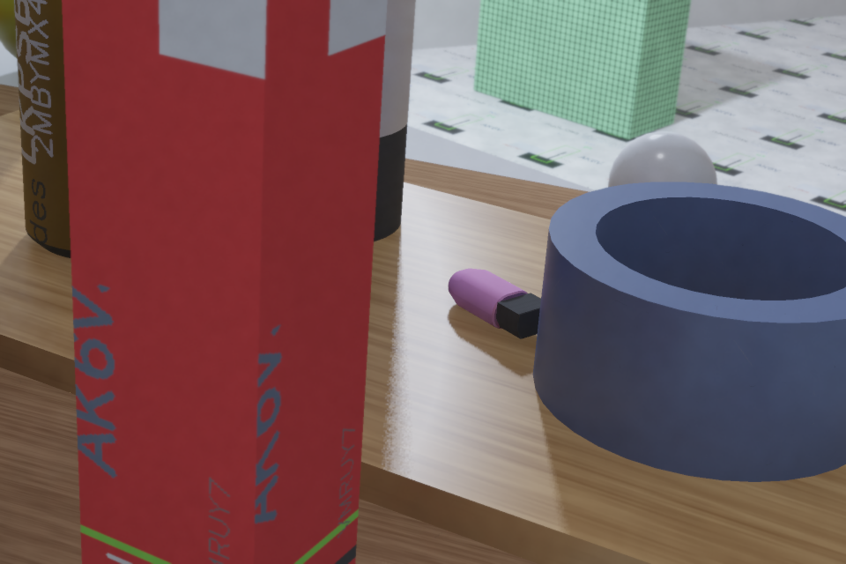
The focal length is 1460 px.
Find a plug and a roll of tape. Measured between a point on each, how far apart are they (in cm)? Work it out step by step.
Plug: at (496, 301), depth ~ 46.7 cm
Roll of tape: at (694, 348), depth ~ 38.3 cm
Offset across the image ~ 4.9 cm
Depth offset = 46.7 - 38.3 = 8.4 cm
Distance = sqrt(offset across the image**2 + depth offset**2) = sqrt(4.9**2 + 8.4**2) = 9.7 cm
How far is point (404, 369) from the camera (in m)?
0.44
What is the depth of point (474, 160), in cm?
65.9
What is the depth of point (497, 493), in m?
0.38
